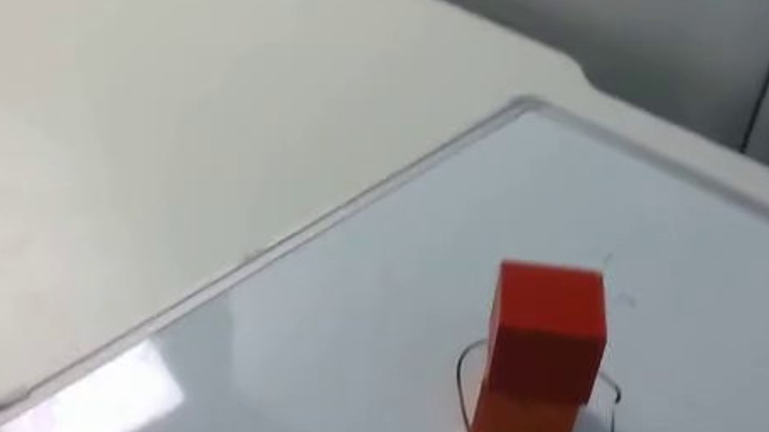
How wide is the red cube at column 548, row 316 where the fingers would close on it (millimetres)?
approx. 51 mm

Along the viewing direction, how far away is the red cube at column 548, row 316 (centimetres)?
approx. 48.0 cm

